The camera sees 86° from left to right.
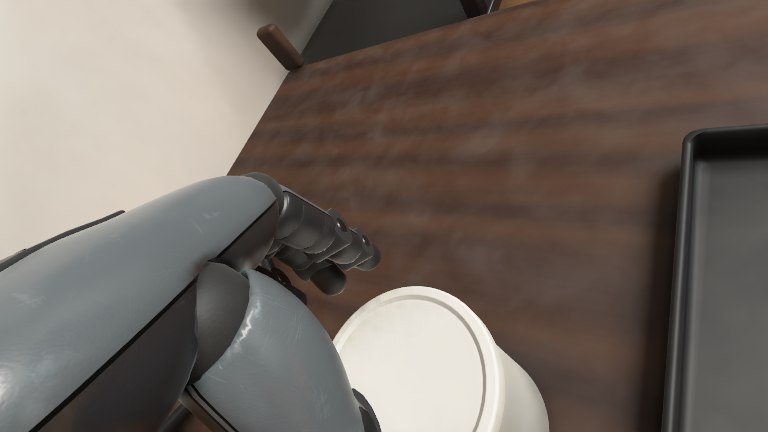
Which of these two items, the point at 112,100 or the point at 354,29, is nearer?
the point at 112,100

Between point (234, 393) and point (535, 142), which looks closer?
point (234, 393)

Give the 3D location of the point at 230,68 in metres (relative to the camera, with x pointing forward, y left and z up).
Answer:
(0.904, 0.334, 0.321)

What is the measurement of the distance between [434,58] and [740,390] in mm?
417

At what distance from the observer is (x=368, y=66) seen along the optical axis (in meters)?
0.569

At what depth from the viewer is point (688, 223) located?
0.784 feet

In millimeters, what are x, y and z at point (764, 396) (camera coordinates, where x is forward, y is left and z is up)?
(193, -177, -84)

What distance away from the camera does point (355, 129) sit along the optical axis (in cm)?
50.3

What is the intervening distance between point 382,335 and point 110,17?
80.8 centimetres

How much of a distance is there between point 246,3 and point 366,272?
0.822 metres

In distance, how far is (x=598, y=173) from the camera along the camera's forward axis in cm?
30.4

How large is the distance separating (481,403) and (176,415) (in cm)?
32.3

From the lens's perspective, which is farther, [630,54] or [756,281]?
[630,54]

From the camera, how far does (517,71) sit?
40.7 centimetres

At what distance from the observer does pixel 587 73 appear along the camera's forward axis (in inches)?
14.16

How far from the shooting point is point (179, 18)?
2.674 ft

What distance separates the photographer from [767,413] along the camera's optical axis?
190 millimetres

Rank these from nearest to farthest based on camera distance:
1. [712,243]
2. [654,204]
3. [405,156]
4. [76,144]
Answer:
[712,243] → [654,204] → [405,156] → [76,144]

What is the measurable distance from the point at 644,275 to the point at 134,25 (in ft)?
2.872

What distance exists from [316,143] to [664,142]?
0.374 metres

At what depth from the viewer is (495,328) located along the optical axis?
282mm

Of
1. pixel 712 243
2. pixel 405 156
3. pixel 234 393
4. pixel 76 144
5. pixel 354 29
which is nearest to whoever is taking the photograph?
pixel 234 393

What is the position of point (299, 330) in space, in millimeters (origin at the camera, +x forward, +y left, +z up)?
(88, 18, -24)
